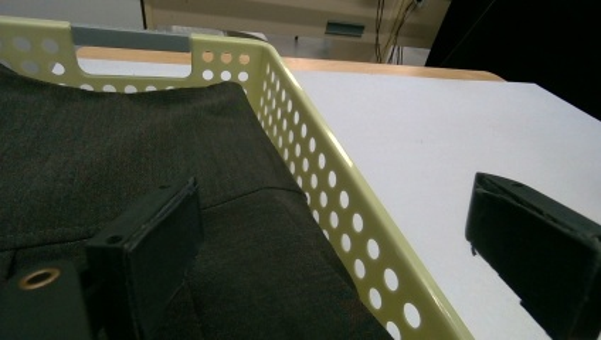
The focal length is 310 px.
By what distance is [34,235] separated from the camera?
4.26 inches

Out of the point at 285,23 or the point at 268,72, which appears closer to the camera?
the point at 268,72

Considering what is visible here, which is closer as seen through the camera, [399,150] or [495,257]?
[495,257]

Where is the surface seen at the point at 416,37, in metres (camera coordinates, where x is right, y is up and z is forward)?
(0.632, 0.730, 1.683)

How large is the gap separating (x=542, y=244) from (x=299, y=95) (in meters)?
0.159

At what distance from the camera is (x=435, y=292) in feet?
0.355

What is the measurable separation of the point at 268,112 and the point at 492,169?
0.840 ft

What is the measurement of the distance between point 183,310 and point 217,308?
11mm

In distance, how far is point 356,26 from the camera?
153.5 cm

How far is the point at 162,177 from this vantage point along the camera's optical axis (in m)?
0.148

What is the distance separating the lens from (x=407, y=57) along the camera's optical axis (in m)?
1.896

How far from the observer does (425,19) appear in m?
1.618

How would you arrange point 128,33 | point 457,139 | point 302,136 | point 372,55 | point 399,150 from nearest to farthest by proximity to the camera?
1. point 302,136
2. point 128,33
3. point 399,150
4. point 457,139
5. point 372,55

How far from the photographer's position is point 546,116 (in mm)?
498

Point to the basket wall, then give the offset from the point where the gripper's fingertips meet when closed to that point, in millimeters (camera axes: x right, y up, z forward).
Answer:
(312, 152), offset (-3, 18, 73)

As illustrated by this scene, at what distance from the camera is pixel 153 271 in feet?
0.216

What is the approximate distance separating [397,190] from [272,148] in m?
0.136

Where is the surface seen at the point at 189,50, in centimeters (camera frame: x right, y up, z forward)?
(-8.9, 9.6, 24.5)

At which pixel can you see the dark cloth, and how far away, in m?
[107,155], 0.146 m
